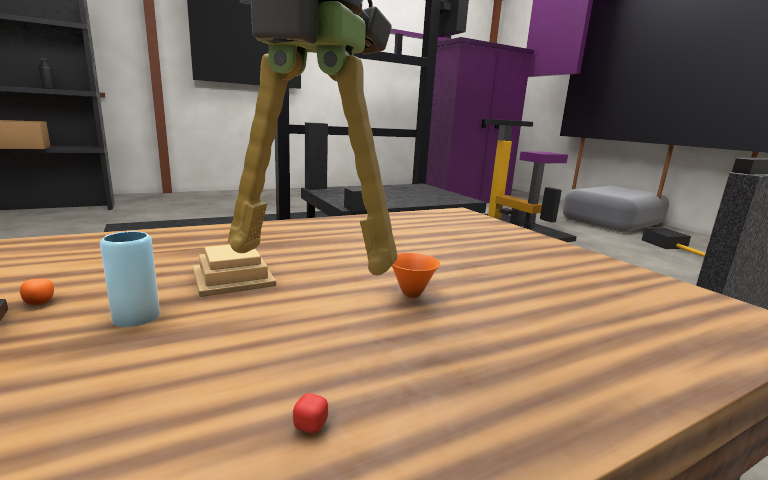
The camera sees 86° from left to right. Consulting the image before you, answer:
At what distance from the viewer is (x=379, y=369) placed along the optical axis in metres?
0.434

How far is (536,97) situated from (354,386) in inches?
259.30

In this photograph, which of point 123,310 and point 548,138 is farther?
point 548,138

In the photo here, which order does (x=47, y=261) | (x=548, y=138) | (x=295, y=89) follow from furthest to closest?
(x=548, y=138), (x=295, y=89), (x=47, y=261)

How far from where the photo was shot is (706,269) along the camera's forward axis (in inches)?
34.78

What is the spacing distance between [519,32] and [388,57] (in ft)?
13.025

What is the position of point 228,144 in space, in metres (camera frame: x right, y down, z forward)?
(-1.949, -1.197, 5.142)

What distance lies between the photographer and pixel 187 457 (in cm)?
31.2

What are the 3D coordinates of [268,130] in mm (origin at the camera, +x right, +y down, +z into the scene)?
(-81, -76, 286)

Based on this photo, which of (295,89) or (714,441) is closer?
(714,441)

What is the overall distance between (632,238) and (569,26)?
97.85 inches

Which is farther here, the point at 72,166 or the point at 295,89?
the point at 295,89

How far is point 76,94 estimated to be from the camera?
3625 millimetres

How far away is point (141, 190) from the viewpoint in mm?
4833

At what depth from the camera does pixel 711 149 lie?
4.261 m

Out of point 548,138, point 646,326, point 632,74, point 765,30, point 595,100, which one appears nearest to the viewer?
point 646,326

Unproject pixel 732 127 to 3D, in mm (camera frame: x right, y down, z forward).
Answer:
(3165, -1022, 3726)

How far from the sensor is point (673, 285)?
0.720m

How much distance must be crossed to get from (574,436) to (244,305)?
0.417 meters

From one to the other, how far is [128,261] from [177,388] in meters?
0.171

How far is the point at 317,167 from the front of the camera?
9.734 ft

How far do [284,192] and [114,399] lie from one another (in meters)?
2.988

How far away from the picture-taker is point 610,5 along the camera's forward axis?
4596mm
